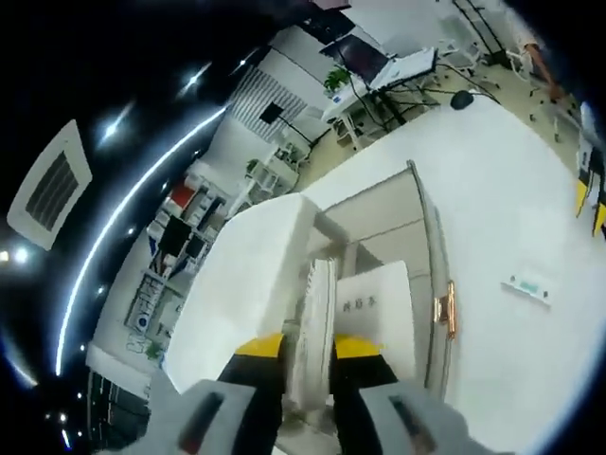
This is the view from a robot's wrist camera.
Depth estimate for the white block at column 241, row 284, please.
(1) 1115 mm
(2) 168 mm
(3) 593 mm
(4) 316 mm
(2) 168 mm
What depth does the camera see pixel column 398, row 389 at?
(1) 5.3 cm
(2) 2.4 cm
(1) 5.3 cm
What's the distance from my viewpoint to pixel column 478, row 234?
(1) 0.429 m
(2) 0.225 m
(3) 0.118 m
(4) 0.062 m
(2) 0.225 m
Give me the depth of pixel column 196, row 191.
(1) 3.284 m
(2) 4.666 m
(2) 4.666 m
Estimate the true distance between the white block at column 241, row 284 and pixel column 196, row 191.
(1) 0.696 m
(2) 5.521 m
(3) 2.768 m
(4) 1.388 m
(2) 5.521 m
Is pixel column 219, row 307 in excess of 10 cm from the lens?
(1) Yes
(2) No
(1) Yes
